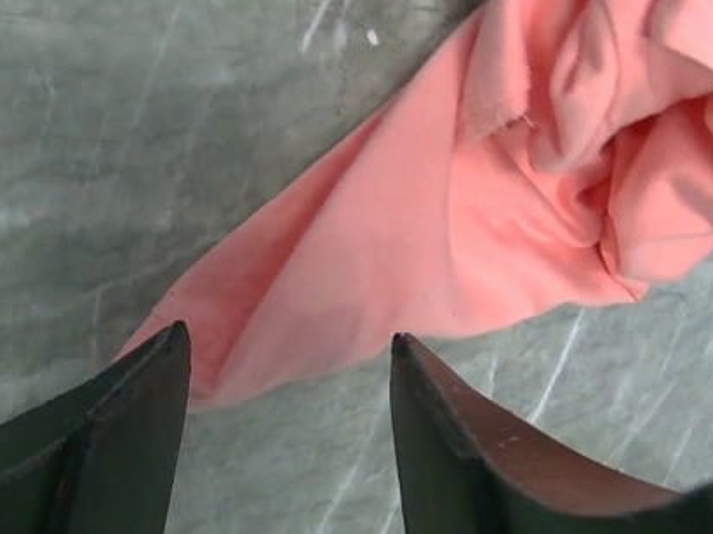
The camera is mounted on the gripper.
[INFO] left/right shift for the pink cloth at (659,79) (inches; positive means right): 3
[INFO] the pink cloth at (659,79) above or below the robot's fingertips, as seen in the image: above
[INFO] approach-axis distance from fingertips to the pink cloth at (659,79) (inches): 2
